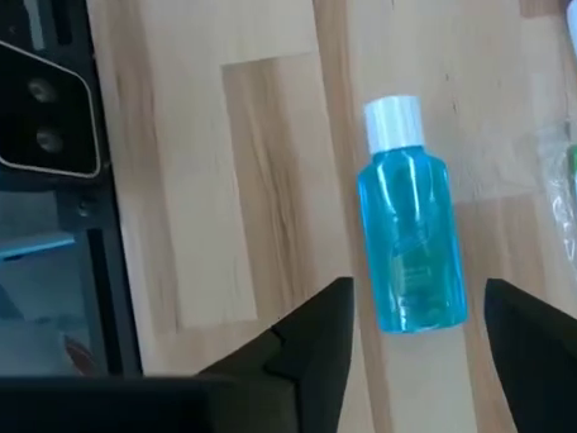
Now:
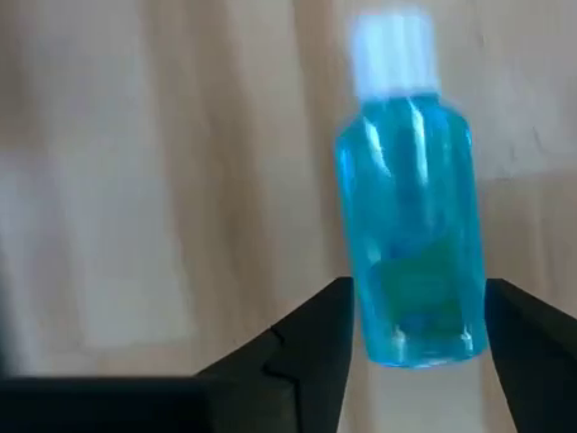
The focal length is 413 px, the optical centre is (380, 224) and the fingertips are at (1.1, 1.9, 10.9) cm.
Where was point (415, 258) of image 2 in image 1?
[410, 256]
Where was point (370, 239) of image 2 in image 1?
[379, 245]
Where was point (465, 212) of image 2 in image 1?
[444, 224]
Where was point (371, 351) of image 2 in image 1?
[380, 323]
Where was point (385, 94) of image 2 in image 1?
[386, 148]
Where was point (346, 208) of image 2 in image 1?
[363, 225]
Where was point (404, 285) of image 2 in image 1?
[403, 275]
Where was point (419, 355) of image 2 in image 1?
[416, 324]
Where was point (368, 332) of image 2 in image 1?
[380, 308]
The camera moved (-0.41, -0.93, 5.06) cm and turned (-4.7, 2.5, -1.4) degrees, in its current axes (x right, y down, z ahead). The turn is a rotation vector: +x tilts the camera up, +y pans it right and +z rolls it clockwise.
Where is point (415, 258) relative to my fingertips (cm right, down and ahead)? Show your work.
In image 1: (410, 256)
Lens distortion: small
Without the rotation = (410, 256) rotated by (4.7, -2.5, 1.4) degrees = (391, 223)
Parallax in y = 223 − 258 = -35 px
Pixels from centre = 223 − 224 = -1 px
Depth = (focal length × move down − pixels from centre × move ahead) ÷ parallax = (413 × (-0.93) − (-1) × 5.06) ÷ (-35) = (-384.09 − (-5.06)) ÷ (-35) = -379.03 ÷ (-35) = 10.8 cm
Right of the camera = (x − centre x) × depth ÷ focal length = (415 − 380) × 10.8 ÷ 413 = 0.9 cm
Down from the camera = (y − centre y) × depth ÷ focal length = (258 − 224) × 10.8 ÷ 413 = 0.9 cm
Offset = (right, down, depth) − fingertips = (0.9, 0.9, 10.8) − (1.1, 1.9, 10.9) = (-0.2, -1.0, -0.1) cm
If I closed now, would that point be between the fingertips? yes
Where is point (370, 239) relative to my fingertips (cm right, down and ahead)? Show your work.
In image 1: (379, 245)
Lens distortion: small
Without the rotation = (379, 245) rotated by (4.7, -2.5, 1.4) degrees = (361, 211)
Parallax in y = 211 − 239 = -28 px
Pixels from centre = 211 − 224 = -13 px
Depth = (focal length × move down − pixels from centre × move ahead) ÷ parallax = (413 × (-0.93) − (-13) × 5.06) ÷ (-28) = (-384.09 − (-65.78)) ÷ (-28) = -318.31 ÷ (-28) = 11.4 cm
Right of the camera = (x − centre x) × depth ÷ focal length = (370 − 380) × 11.4 ÷ 413 = -0.3 cm
Down from the camera = (y − centre y) × depth ÷ focal length = (239 − 224) × 11.4 ÷ 413 = 0.4 cm
Offset = (right, down, depth) − fingertips = (-0.3, 0.4, 11.4) − (1.1, 1.9, 10.9) = (-1.4, -1.5, 0.5) cm
If I closed now, would that point be between the fingertips? maybe
